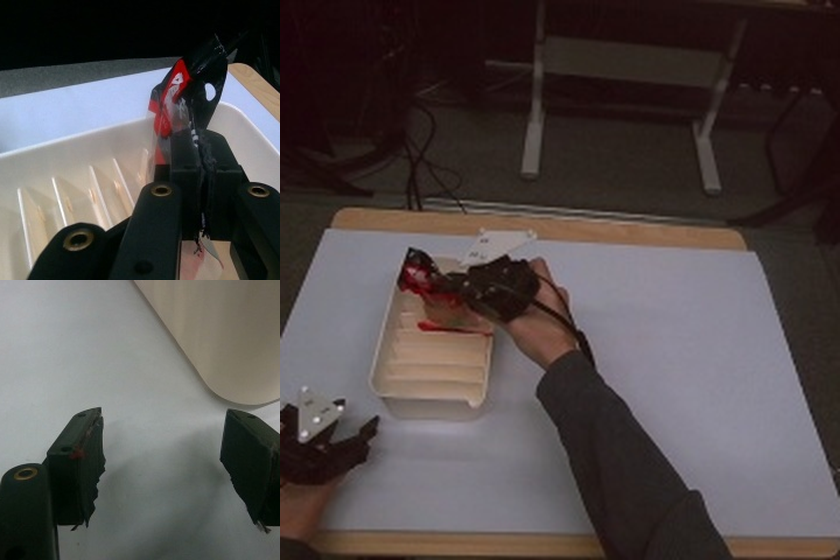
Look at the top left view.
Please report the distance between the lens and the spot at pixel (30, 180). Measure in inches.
8.2
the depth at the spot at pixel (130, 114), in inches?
13.6
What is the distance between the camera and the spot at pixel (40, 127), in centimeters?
32.7
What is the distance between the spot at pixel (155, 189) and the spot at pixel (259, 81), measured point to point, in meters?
0.448
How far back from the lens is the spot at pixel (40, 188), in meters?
0.221
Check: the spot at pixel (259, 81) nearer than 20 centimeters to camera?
nope
